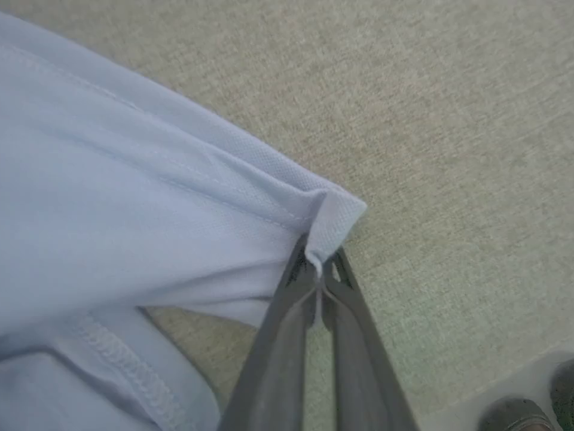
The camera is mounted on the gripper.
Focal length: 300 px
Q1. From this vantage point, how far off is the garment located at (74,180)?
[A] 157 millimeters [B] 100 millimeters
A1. B

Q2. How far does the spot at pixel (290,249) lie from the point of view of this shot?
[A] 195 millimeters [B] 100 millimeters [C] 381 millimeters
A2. B

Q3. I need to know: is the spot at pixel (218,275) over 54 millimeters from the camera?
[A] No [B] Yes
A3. B

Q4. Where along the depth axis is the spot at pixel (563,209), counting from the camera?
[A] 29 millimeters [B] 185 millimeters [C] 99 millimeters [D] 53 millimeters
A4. C

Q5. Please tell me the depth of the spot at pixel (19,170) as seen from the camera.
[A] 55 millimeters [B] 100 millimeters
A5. B

